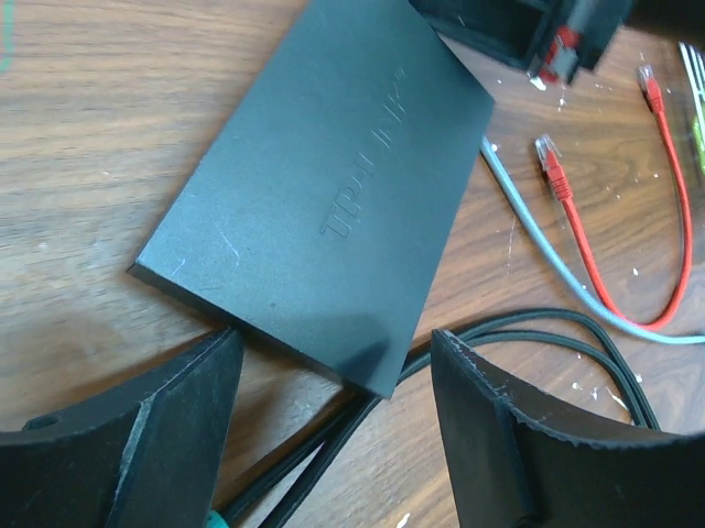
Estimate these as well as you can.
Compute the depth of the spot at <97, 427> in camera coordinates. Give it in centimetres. Around 6.8 centimetres.
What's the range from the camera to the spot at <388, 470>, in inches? Around 7.3 inches.
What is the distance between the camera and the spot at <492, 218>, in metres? Around 0.245 metres.
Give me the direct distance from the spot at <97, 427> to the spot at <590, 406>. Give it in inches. Around 11.8 inches.
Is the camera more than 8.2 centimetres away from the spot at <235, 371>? Yep.
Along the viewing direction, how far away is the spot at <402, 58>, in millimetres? Around 182 millimetres.
